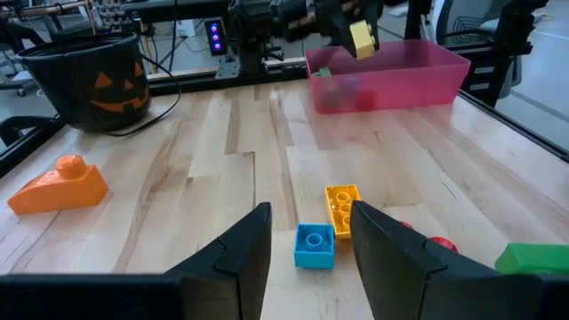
the blue brick at (313, 246) from gripper fingertips:
134 mm
the orange brick at (342, 206) distance along gripper axis:
144 mm
the orange brick at (342, 206) lateral displacement:
Right 41 mm
